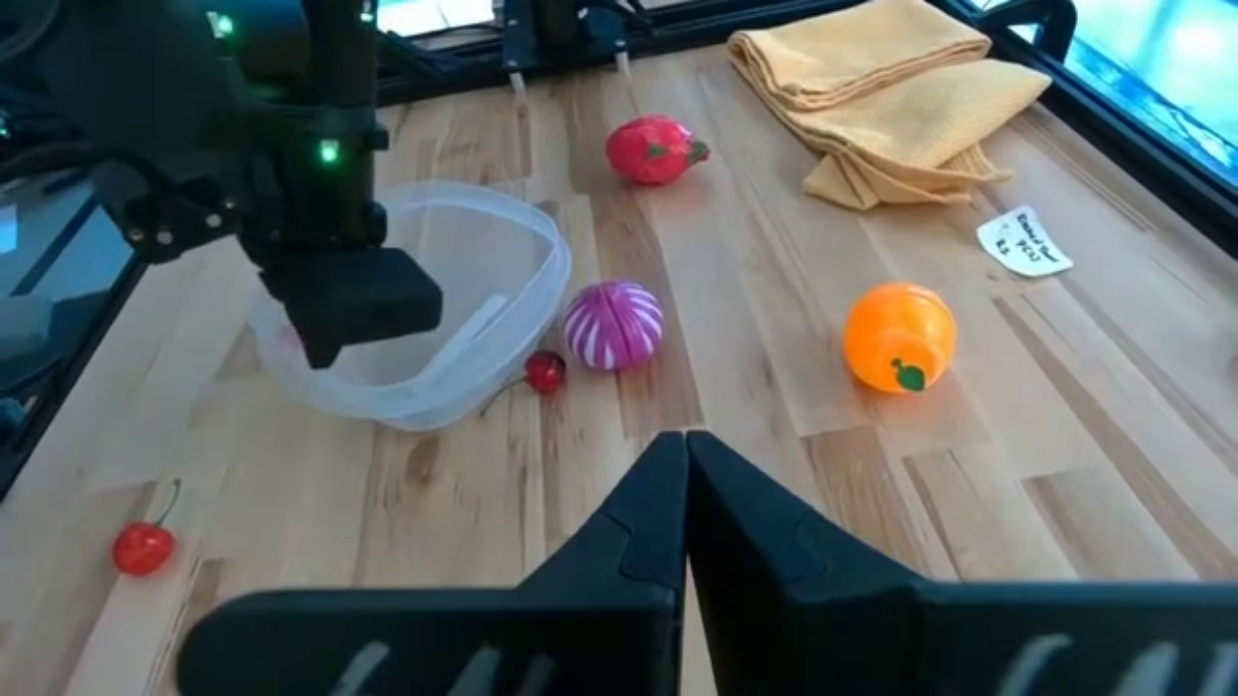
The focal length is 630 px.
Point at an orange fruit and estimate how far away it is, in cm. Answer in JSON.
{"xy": [900, 337], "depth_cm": 30.7}
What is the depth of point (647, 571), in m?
0.061
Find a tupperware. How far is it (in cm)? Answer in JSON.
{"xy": [507, 261], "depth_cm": 32.2}
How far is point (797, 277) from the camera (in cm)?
40.1
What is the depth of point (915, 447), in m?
0.309
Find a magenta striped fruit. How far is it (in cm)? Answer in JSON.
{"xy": [614, 323], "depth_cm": 34.9}
